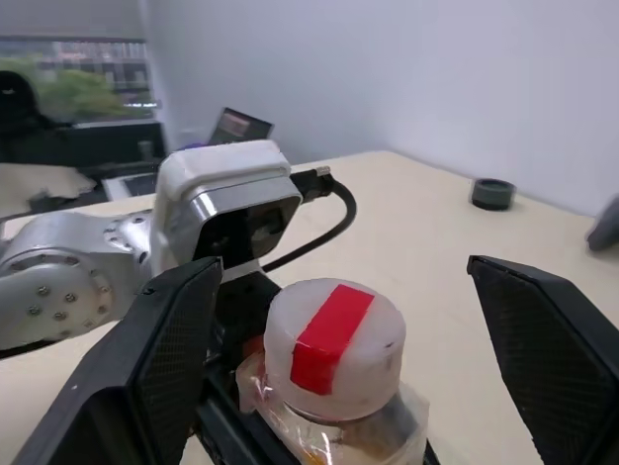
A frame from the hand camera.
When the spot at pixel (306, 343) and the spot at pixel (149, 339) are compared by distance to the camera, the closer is the spot at pixel (149, 339).
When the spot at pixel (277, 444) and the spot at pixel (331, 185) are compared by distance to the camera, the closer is the spot at pixel (277, 444).
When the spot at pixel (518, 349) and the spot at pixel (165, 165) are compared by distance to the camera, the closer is the spot at pixel (518, 349).
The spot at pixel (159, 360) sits 6.5 centimeters from the camera.
